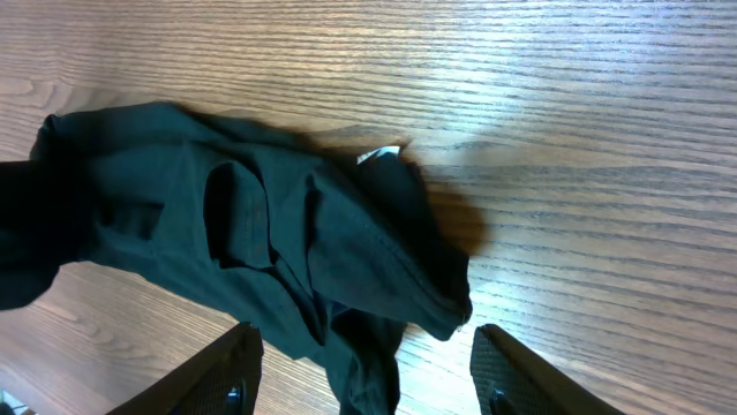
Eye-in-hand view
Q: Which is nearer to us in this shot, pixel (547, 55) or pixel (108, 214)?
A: Pixel (547, 55).
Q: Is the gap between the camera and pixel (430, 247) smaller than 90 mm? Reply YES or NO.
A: NO.
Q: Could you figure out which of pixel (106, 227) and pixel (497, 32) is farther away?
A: Pixel (106, 227).
